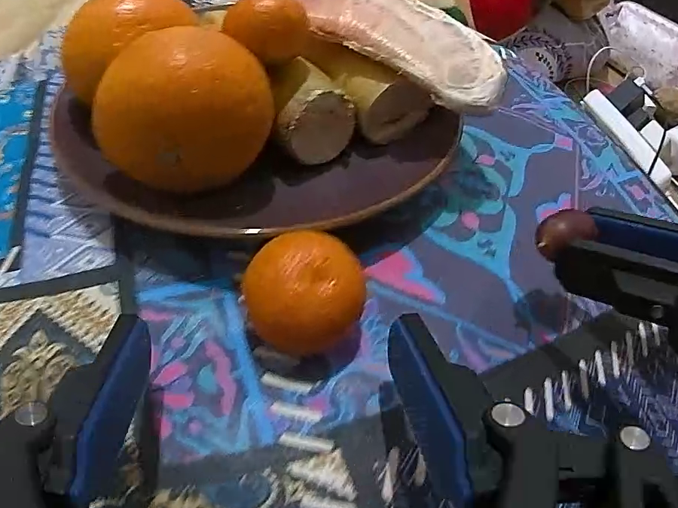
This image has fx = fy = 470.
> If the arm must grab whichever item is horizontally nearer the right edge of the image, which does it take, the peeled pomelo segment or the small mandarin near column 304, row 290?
the peeled pomelo segment
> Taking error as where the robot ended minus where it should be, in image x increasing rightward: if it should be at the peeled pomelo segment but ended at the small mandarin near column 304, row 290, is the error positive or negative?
negative
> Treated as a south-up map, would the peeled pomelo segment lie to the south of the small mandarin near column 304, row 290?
yes
